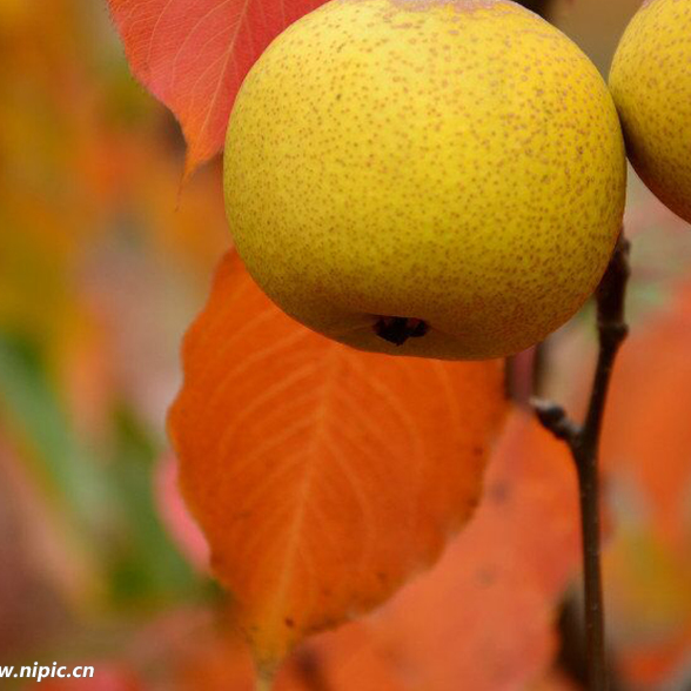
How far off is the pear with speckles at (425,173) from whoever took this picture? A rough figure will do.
about 32 centimetres
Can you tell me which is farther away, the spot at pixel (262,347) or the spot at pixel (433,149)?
the spot at pixel (262,347)
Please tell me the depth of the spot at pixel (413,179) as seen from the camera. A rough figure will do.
about 32 centimetres
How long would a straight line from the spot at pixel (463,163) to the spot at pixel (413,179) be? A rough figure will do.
about 1 centimetre
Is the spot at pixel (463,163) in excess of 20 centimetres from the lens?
yep
